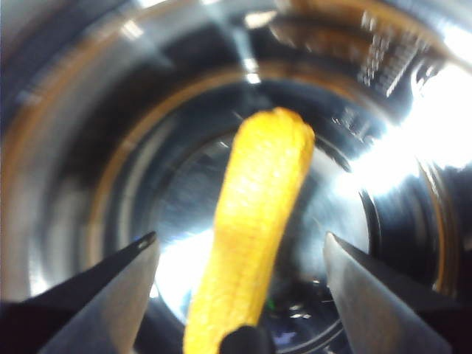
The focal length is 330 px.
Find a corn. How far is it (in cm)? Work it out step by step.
Location: (250, 251)
Opposite edges: (214, 225), (280, 243)
Apparent size = sqrt((280 - 214)**2 + (243 - 225)**2) = 68 px
True size ~ 3.2 cm
Distance from the camera = focal length * true size / apparent size = 330 * 3.2 / 68 = 15.5 cm
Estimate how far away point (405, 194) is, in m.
0.184
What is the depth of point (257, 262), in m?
0.149
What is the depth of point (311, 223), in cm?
21.1
